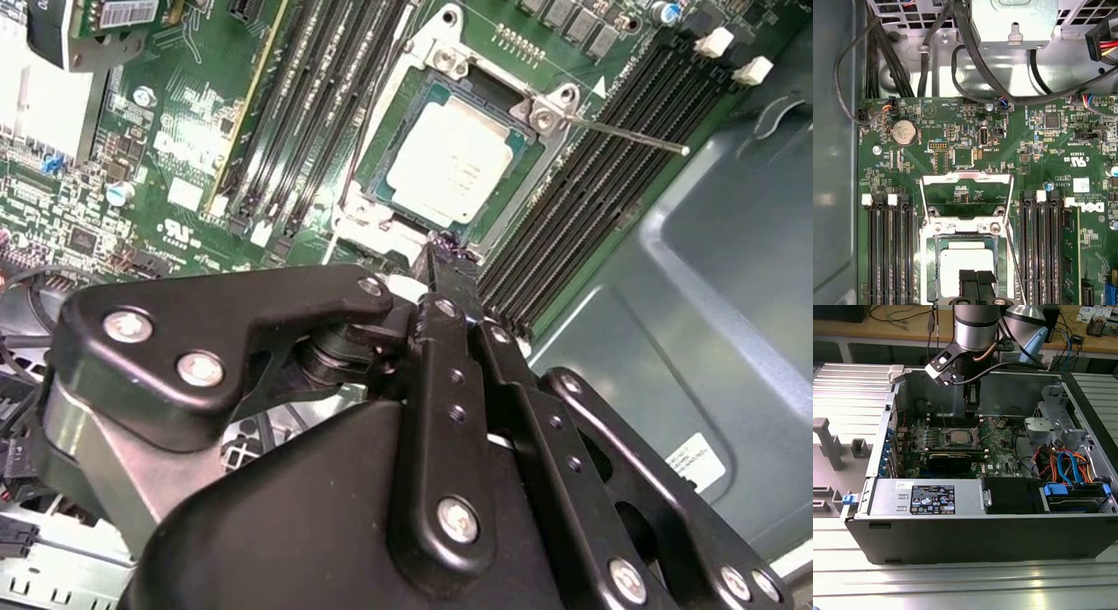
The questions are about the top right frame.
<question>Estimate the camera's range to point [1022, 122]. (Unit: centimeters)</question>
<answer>Around 24.2 cm.</answer>
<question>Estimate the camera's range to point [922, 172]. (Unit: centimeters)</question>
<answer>Around 23.8 cm.</answer>
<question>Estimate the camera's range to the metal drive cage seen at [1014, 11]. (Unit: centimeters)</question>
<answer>Around 16.2 cm.</answer>
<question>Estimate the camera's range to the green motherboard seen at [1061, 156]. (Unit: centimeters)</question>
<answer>Around 24.0 cm.</answer>
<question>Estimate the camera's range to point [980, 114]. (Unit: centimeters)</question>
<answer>Around 24.2 cm.</answer>
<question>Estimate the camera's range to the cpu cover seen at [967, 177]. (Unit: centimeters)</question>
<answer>Around 23.3 cm.</answer>
